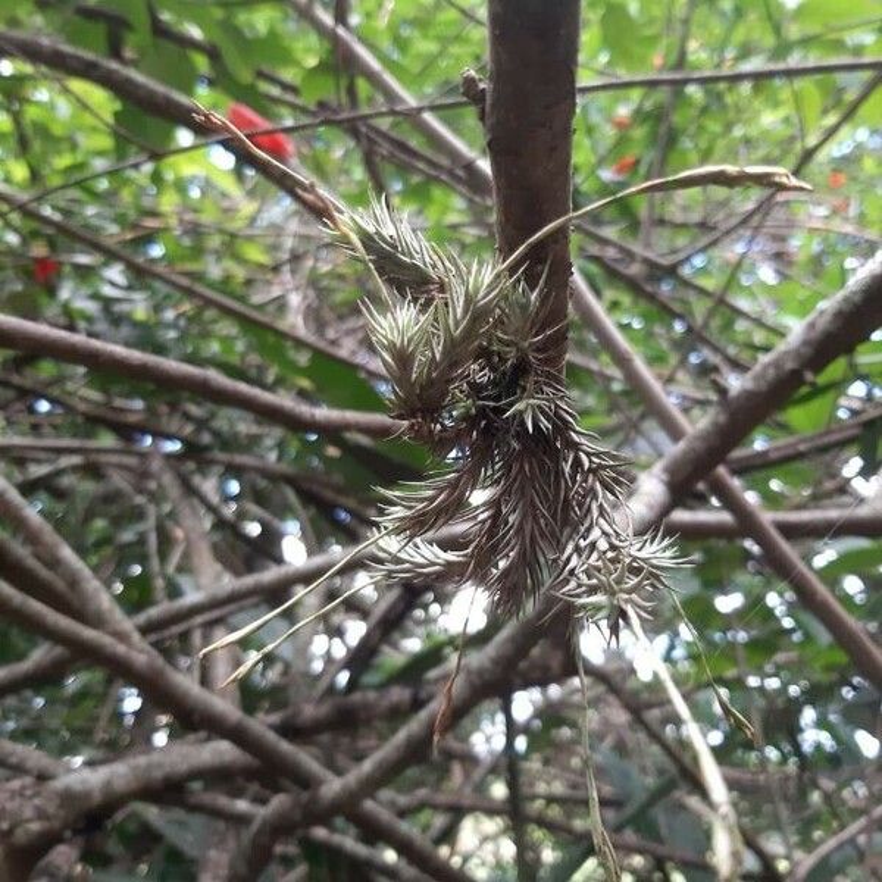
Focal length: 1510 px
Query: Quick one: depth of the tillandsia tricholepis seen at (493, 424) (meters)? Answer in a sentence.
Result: The z-distance from the camera to the tillandsia tricholepis seen at (493, 424) is 0.394 m.
